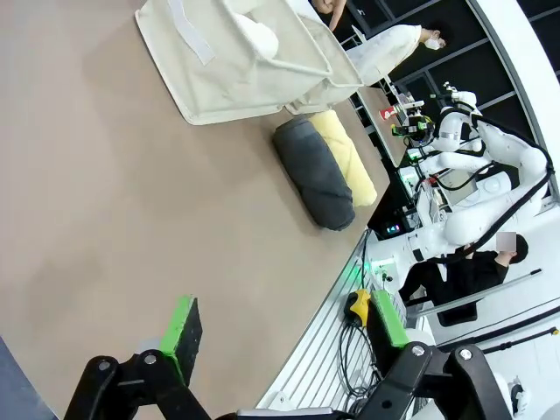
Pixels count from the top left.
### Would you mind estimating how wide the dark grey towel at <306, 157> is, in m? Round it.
0.08 m

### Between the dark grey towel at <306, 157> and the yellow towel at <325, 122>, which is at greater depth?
the yellow towel

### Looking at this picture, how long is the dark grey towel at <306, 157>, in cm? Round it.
20 cm

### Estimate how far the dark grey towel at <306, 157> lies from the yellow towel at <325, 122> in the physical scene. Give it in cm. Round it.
18 cm

